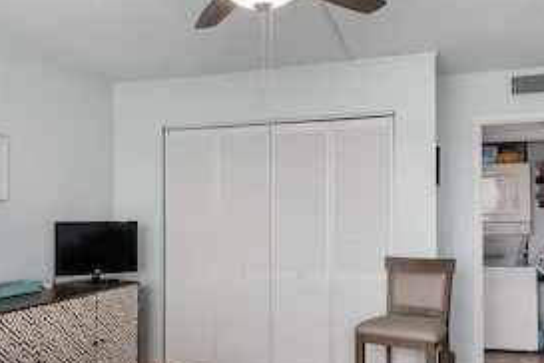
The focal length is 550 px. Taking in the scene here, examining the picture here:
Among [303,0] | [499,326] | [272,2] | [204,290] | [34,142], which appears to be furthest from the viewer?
[499,326]

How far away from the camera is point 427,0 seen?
3111 millimetres

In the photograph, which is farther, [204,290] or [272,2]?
[204,290]

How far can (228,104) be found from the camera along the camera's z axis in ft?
14.6

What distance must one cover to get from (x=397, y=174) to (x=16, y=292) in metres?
2.69

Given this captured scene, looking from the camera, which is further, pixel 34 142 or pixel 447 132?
pixel 447 132

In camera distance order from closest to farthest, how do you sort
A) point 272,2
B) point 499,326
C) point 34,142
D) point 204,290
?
point 272,2, point 34,142, point 204,290, point 499,326

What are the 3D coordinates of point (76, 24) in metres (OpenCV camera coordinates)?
(-1.18, -0.92, 3.28)

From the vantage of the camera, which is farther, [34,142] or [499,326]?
[499,326]

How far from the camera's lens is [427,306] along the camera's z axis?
12.2 ft

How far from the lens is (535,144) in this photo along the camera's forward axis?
5935 mm

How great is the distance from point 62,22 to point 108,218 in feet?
6.05

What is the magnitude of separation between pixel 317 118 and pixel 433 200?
1019 millimetres

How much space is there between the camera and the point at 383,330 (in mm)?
3412

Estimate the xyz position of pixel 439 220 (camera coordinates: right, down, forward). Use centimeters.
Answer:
(130, 33, 455)

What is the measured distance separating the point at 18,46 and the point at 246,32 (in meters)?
1.52

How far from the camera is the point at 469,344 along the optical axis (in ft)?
14.3

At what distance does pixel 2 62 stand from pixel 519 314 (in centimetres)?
489

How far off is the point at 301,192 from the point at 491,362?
7.91ft

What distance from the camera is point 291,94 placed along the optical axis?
4.31 m

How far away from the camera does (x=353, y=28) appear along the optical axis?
352 cm

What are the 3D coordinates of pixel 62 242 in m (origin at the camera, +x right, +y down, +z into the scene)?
(-1.52, 0.44, 3.84)

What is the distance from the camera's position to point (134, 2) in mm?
2984
